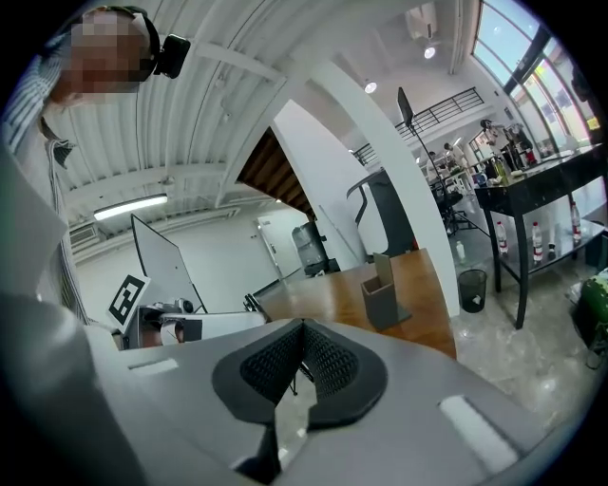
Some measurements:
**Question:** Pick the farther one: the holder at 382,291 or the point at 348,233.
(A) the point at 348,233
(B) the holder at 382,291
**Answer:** (A)

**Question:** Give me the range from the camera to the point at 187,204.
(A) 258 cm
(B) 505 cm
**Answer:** (A)

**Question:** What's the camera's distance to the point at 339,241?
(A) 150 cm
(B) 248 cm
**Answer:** (A)

